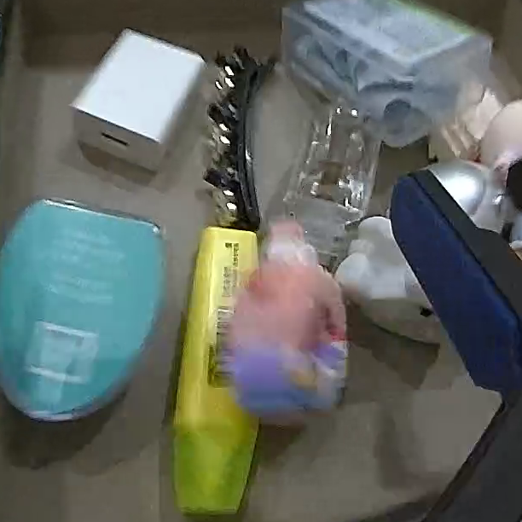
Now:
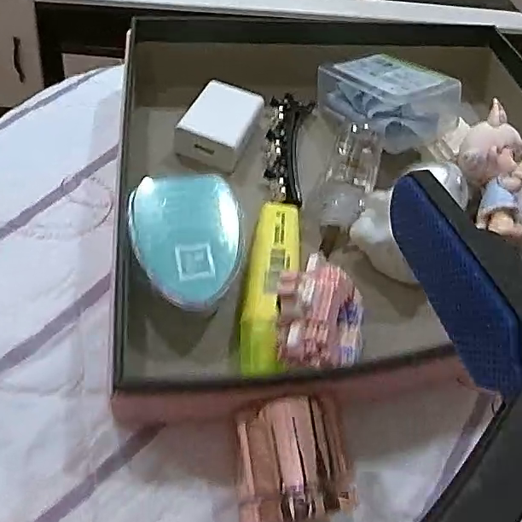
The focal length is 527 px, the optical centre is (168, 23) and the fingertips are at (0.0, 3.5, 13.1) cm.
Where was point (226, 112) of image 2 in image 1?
[148, 81]
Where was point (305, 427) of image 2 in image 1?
out of view
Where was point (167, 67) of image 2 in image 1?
[69, 12]
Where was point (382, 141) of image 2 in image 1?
[379, 129]
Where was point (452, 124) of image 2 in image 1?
[475, 97]
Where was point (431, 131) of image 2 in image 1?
[446, 109]
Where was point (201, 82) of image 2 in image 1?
[116, 31]
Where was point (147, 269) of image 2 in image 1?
out of view
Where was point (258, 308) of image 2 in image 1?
[199, 406]
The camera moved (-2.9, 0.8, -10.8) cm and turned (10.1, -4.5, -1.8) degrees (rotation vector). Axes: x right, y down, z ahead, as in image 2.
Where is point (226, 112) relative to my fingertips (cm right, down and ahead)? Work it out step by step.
Match in image 1: (148, 81)
Lens distortion: small
Corrected for the turn = (148, 81) rotated by (-10.1, 4.5, 1.8) degrees = (186, 178)
Parallax in y = 178 - 112 = 66 px
Pixels from centre = 178 - 23 = 155 px
Depth = (focal length * move down - pixels from centre * move ahead) / parallax = (527 * 0.8 - 155 * (-10.8)) / 66 = (421.6 - (-1674)) / 66 = 2095.6 / 66 = 31.8 cm
Right of the camera = (x - centre x) * depth / focal length = (226 - 168) * 31.8 / 527 = 3.5 cm
Down from the camera = (y - centre y) * depth / focal length = (112 - 23) * 31.8 / 527 = 5.4 cm
From the fingertips = (right, down, depth) - fingertips = (3.5, 5.4, 31.8) - (0.0, 3.5, 13.1) = (3.5, 1.9, 18.7) cm
Is that point where the fingertips would close? no
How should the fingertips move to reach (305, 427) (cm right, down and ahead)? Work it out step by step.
Match in image 1: out of view, so can't triangulate
Estimated depth ≈ 14.9 cm
Right of the camera ≈ 5.2 cm
Down from the camera ≈ 15.2 cm
From the fingertips = (right, down, depth) - fingertips = (5.2, 15.2, 14.9) - (0.0, 3.5, 13.1) = (5.2, 11.7, 1.8) cm
Is that point where the fingertips would close? no
